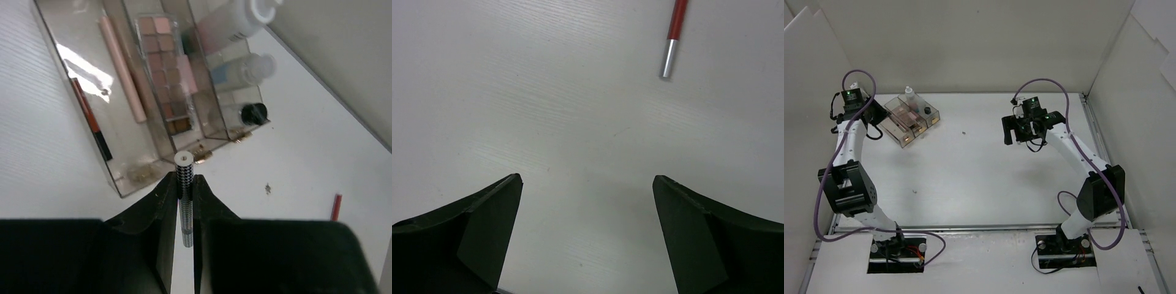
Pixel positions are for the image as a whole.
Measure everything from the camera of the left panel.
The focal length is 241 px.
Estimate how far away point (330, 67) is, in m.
0.488
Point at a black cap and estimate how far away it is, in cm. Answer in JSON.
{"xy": [253, 113], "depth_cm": 30.3}
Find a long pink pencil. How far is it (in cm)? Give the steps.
Pixel: (122, 70)
Opposite edges: (102, 16), (141, 122)
Span in pixels = √((141 - 102)² + (122 - 16)²) = 113 px
Actual span ≈ 13.2 cm
Distance from the camera = focal length · actual span / span in pixels = 241 · 13.2 / 113 = 28.2 cm
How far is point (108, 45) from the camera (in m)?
0.291
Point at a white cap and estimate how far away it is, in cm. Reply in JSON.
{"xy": [248, 16], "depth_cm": 23.6}
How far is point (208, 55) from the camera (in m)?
0.327
